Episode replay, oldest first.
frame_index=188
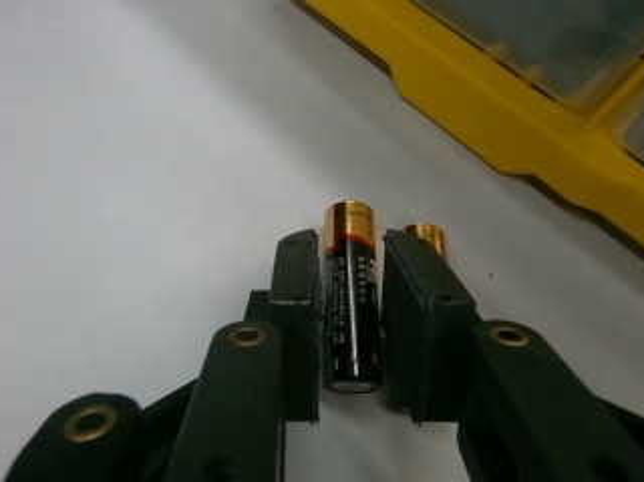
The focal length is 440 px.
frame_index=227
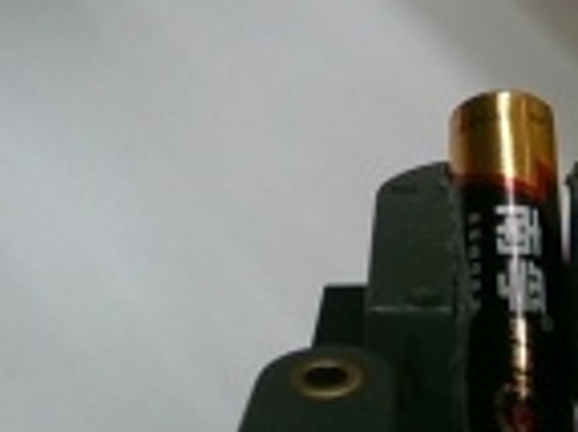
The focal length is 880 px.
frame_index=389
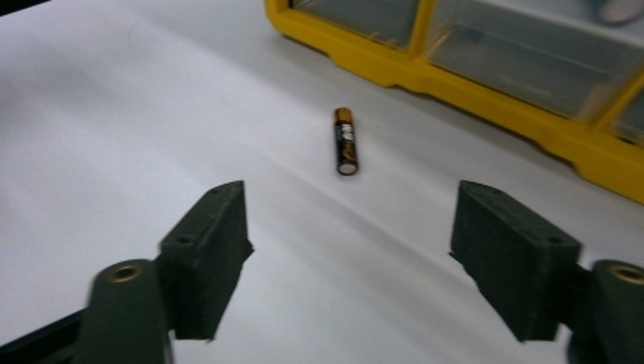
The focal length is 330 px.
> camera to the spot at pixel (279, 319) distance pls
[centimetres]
15.3 cm, roughly.
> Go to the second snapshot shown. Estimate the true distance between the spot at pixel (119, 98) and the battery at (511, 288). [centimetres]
About 15.7 cm.
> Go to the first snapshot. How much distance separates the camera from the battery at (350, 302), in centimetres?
The battery at (350, 302) sits about 8.9 cm away.
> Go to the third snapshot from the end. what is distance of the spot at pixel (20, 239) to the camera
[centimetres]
Maybe 11.0 cm.
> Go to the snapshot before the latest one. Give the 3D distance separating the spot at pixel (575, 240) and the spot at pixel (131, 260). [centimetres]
Straight line: 12.8 cm.
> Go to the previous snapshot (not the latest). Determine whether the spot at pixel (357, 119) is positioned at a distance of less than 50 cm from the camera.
yes
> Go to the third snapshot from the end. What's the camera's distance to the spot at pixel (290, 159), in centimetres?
Approximately 14.1 cm.
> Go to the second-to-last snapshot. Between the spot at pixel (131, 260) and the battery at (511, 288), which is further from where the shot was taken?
The spot at pixel (131, 260) is farther.
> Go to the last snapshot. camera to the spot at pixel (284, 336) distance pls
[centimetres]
It's 14.8 cm away.
